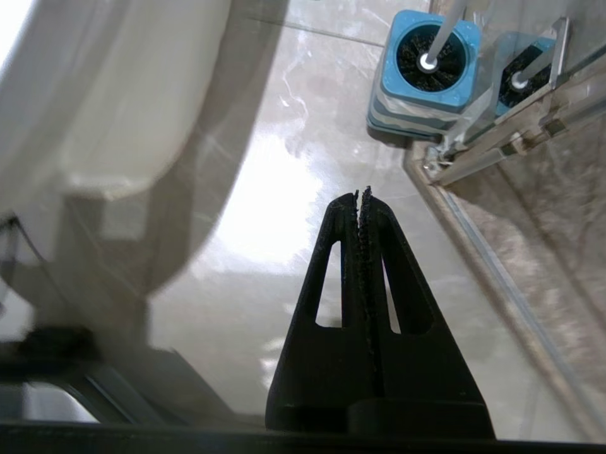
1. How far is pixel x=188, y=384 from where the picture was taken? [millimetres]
I'd estimate 584 mm.
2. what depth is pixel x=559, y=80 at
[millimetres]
Approximately 269 mm.
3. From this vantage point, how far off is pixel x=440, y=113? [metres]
It's roughly 0.451 m from the lens.
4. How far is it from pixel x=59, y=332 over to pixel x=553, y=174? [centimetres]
It's about 72.6 cm.
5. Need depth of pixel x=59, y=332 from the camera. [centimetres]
Around 54.7 cm.
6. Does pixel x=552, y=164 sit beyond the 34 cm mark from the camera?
yes
